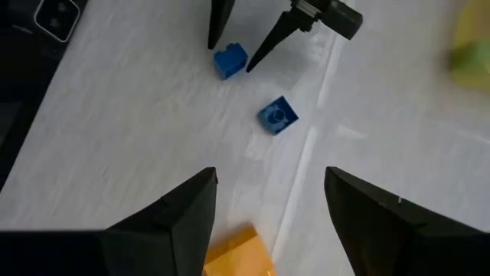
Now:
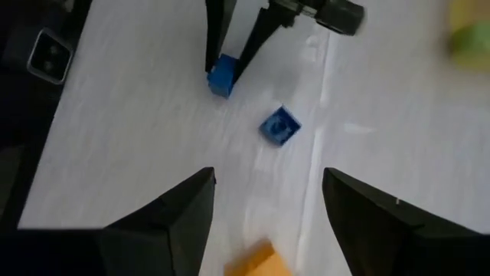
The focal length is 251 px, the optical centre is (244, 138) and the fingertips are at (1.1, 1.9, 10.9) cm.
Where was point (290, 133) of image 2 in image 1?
[286, 123]
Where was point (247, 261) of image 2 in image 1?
[229, 240]
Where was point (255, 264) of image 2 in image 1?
[236, 244]
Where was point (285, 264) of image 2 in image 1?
[265, 245]
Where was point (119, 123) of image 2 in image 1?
[118, 91]
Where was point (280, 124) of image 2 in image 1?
[278, 114]
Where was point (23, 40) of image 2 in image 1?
out of view
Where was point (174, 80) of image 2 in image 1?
[179, 55]
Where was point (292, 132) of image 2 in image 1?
[288, 123]
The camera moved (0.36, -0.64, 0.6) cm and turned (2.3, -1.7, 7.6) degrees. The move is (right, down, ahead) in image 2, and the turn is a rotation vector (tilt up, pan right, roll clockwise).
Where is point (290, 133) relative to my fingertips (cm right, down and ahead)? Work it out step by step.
Same point in image 1: (286, 123)
Lens distortion: small
Corrected for the turn = (286, 123) rotated by (-2.3, 1.7, -7.6) degrees = (292, 127)
Parallax in y = 127 − 133 = -6 px, too small to triangulate
Estimated depth ≈ 27.4 cm
Right of the camera = (x − centre x) × depth ÷ focal length = (290 − 244) × 27.4 ÷ 251 = 5.0 cm
Down from the camera = (y − centre y) × depth ÷ focal length = (133 − 138) × 27.4 ÷ 251 = -0.5 cm
Offset = (right, down, depth) − fingertips = (5.0, -0.5, 27.4) − (1.1, 1.9, 10.9) = (3.9, -2.4, 16.5) cm
Would closing now pinch that exact spot? no
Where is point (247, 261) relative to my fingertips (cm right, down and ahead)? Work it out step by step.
Same point in image 1: (229, 240)
Lens distortion: small
Corrected for the turn = (229, 240) rotated by (-2.3, 1.7, -7.6) degrees = (251, 252)
Parallax in y = 252 − 261 = -9 px, too small to triangulate
Estimated depth ≈ 27.3 cm
Right of the camera = (x − centre x) × depth ÷ focal length = (247 − 244) × 27.3 ÷ 251 = 0.3 cm
Down from the camera = (y − centre y) × depth ÷ focal length = (261 − 138) × 27.3 ÷ 251 = 13.4 cm
Offset = (right, down, depth) − fingertips = (0.3, 13.4, 27.3) − (1.1, 1.9, 10.9) = (-0.8, 11.5, 16.4) cm
Would closing now pinch that exact spot? no
